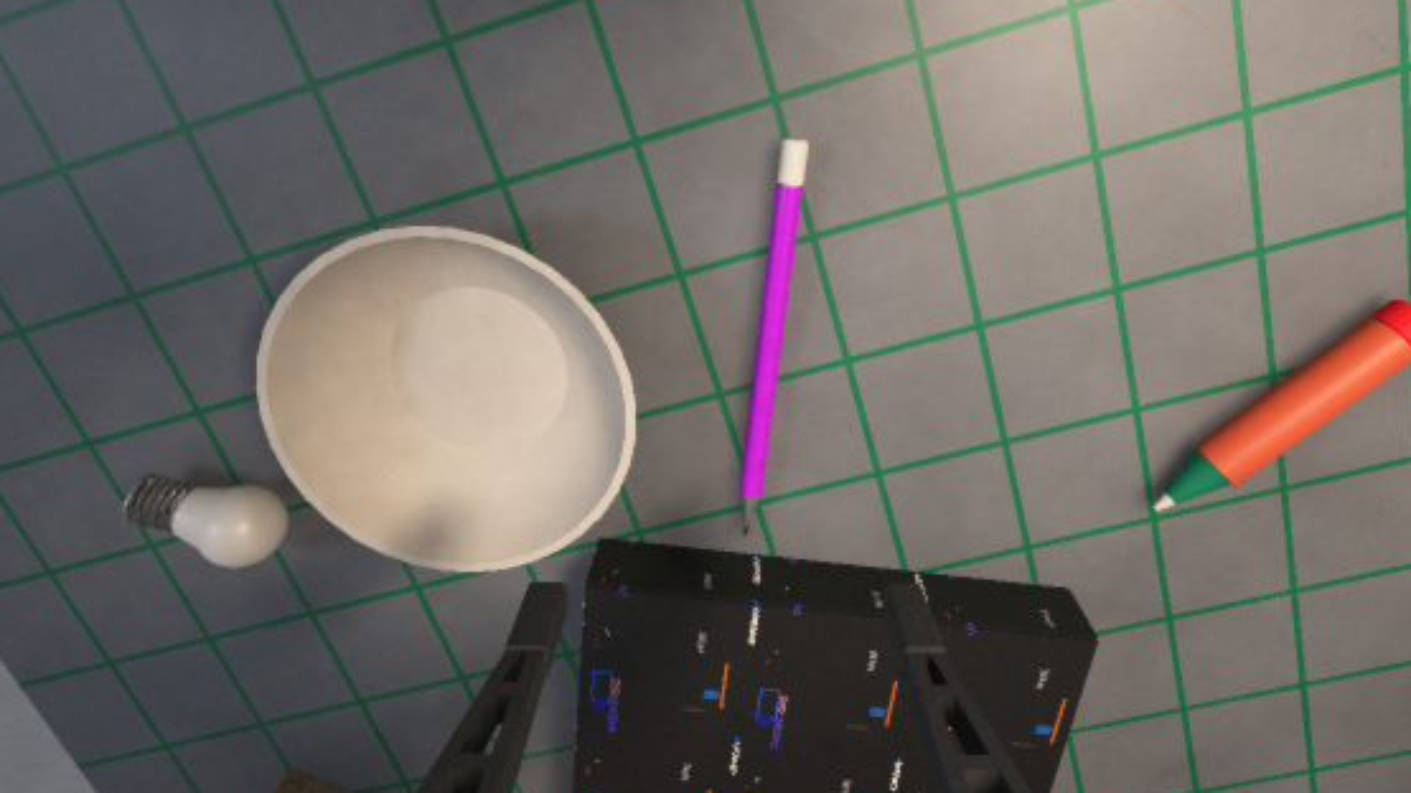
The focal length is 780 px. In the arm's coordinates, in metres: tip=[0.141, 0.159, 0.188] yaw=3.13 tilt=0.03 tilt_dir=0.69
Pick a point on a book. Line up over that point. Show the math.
Book: at (799, 705)
Spot straight below the gripper: (732, 394)
Gap right in the image: about 0.024 m
Gap up in the image: about -0.106 m
Image right, in the arm's axes = (cos(yaw), sin(yaw)) = (cos(3.13), sin(3.13)) = (-1.000, 0.012)
Image up, in the arm's axes = (-sin(yaw), cos(yaw)) = (-0.012, -1.000)
Move = gap right * image right + gap up * image up = 0.024 * (-1.000, 0.012) + (-0.106) * (-0.012, -1.000) = (-0.023, 0.106) m
Target = tip + move = (0.141, 0.159) + (-0.023, 0.106) = (0.118, 0.265) m
Distance to move = sqrt((-0.023)^2 + 0.106^2) = 0.108 m
Lined up before moving (within 0.02 m)? 0.108 >= 0.02, so no
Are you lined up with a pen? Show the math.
Pen: at (771, 321)
Spot straight below the gripper: (732, 394)
Gap right in the image: about 0.012 m
Gap up in the image: about 0.029 m
Image right, in the arm's axes = (cos(yaw), sin(yaw)) = (cos(3.13), sin(3.13)) = (-1.000, 0.012)
Image up, in the arm's axes = (-sin(yaw), cos(yaw)) = (-0.012, -1.000)
Move = gap right * image right + gap up * image up = 0.012 * (-1.000, 0.012) + 0.029 * (-0.012, -1.000) = (-0.012, -0.029) m
Target = tip + move = (0.141, 0.159) + (-0.012, -0.029) = (0.129, 0.130) m
Distance to move = sqrt((-0.012)^2 + (-0.029)^2) = 0.031 m
Lined up (within 0.02 m)? 0.031 >= 0.02, so no
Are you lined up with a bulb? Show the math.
Bulb: at (212, 517)
Spot straight below the gripper: (732, 394)
Gap right in the image: about -0.170 m
Gap up in the image: about -0.036 m
Image right, in the arm's axes = (cos(yaw), sin(yaw)) = (cos(3.13), sin(3.13)) = (-1.000, 0.012)
Image up, in the arm's axes = (-sin(yaw), cos(yaw)) = (-0.012, -1.000)
Move = gap right * image right + gap up * image up = -0.170 * (-1.000, 0.012) + (-0.036) * (-0.012, -1.000) = (0.170, 0.034) m
Target = tip + move = (0.141, 0.159) + (0.170, 0.034) = (0.311, 0.193) m
Distance to move = sqrt(0.170^2 + 0.034^2) = 0.173 m
Lined up (within 0.02 m)? 0.173 >= 0.02, so no
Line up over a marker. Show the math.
Marker: at (1305, 400)
Spot straight below the gripper: (732, 394)
Gap right in the image: about 0.176 m
Gap up in the image: about 0.008 m
Image right, in the arm's axes = (cos(yaw), sin(yaw)) = (cos(3.13), sin(3.13)) = (-1.000, 0.012)
Image up, in the arm's axes = (-sin(yaw), cos(yaw)) = (-0.012, -1.000)
Move = gap right * image right + gap up * image up = 0.176 * (-1.000, 0.012) + 0.008 * (-0.012, -1.000) = (-0.176, -0.006) m
Target = tip + move = (0.141, 0.159) + (-0.176, -0.006) = (-0.035, 0.153) m
Distance to move = sqrt((-0.176)^2 + (-0.006)^2) = 0.176 m
Lined up before moving (within 0.02 m)? 0.176 >= 0.02, so no
